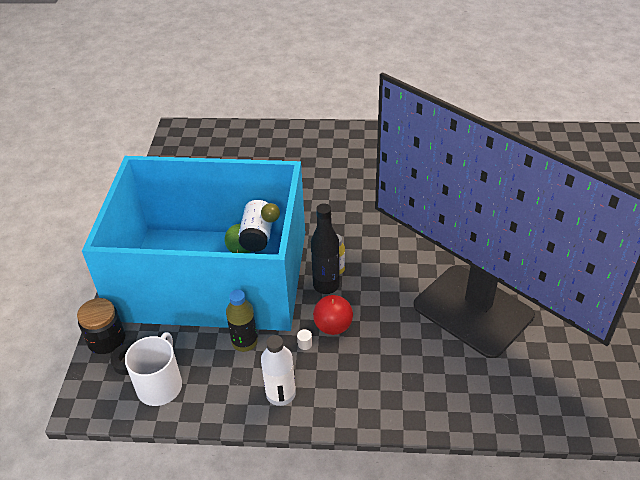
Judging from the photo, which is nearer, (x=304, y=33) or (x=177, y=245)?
(x=177, y=245)

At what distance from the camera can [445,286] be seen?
157.7 cm

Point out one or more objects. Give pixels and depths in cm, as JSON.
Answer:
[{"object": "bottle", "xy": [278, 372], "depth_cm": 130.7}, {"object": "cap", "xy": [304, 339], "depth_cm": 146.0}]

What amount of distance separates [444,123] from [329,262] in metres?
0.399

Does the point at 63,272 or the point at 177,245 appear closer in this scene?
the point at 177,245

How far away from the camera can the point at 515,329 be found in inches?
58.57

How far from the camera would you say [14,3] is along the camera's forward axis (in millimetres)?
4041

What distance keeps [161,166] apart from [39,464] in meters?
1.008

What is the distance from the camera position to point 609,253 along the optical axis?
3.883ft

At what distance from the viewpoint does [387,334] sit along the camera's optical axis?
1501mm

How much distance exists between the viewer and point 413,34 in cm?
366.9

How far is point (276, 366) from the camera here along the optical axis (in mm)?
1301

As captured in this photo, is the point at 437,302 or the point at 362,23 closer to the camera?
the point at 437,302

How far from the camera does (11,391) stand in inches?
86.52

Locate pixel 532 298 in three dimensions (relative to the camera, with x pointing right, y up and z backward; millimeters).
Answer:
(412, -113, -1378)

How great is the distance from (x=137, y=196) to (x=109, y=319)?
1.141 feet

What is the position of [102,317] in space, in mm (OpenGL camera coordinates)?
(-437, -156, -1431)

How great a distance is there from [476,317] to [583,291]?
0.943 feet
